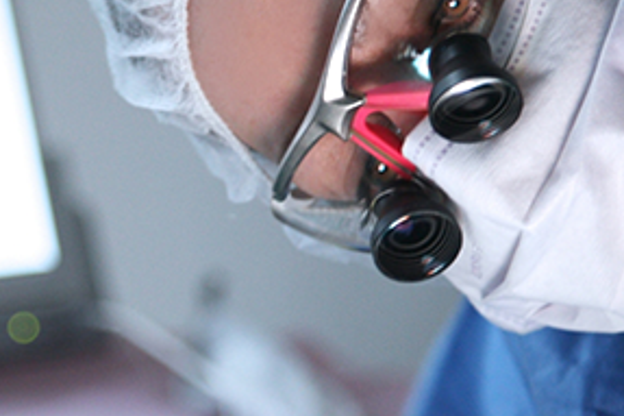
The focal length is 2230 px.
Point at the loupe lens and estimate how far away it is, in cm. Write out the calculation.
Pixel: (470, 90)
Edge pixels: (453, 35), (485, 138)
Span in the image = sqrt((485 - 453)^2 + (138 - 35)^2) = 108 px
Actual span ≈ 3.7 cm
Distance from the camera = focal length * actual span / span in the image = 2230 * 3.7 / 108 = 76.4 cm
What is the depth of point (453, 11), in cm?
80.6
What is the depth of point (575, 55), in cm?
79.4
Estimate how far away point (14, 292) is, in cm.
148.2
